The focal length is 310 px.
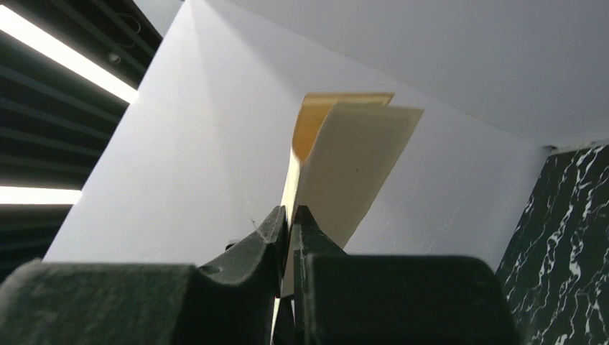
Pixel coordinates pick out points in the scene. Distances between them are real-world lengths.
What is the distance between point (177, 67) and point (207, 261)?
18.84 inches

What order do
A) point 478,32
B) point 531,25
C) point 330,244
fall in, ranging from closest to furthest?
point 330,244, point 531,25, point 478,32

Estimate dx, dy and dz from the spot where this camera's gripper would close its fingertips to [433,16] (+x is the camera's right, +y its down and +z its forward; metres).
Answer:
(0.225, -0.286, 0.373)

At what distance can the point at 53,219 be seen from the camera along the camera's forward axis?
2.23m

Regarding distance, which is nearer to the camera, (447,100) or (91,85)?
(447,100)

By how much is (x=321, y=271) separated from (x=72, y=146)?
2755 mm

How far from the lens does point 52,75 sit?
6.128 feet

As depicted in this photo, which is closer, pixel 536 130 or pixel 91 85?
pixel 536 130

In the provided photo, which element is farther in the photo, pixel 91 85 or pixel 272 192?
pixel 91 85

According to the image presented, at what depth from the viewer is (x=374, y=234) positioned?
2.384 feet

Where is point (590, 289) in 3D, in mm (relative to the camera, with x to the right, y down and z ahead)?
(418, 166, 452)

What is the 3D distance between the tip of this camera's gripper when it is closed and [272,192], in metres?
0.60

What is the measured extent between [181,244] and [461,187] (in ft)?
2.22

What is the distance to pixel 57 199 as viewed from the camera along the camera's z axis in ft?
6.98

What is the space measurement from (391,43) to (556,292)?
53.7cm

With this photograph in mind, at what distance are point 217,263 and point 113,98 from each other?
2.75 metres

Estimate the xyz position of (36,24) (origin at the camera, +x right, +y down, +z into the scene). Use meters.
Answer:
(-1.482, -0.835, 1.702)

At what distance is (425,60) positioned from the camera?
0.64 metres

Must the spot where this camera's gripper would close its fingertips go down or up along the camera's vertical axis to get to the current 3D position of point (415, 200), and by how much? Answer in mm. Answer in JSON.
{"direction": "down", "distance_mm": 42}

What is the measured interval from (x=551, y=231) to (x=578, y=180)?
10.8 centimetres

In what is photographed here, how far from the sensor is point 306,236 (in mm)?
102

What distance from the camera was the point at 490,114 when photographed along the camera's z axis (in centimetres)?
70.8

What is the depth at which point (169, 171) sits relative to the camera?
0.75 m

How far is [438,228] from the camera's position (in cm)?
72.4

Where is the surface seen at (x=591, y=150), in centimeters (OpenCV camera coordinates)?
(53.4, -4.7, 57.4)

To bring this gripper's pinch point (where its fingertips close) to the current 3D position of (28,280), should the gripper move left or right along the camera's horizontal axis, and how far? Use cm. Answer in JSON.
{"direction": "left", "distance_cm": 2.1}

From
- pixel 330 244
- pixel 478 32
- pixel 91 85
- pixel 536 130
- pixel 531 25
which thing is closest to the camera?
pixel 330 244
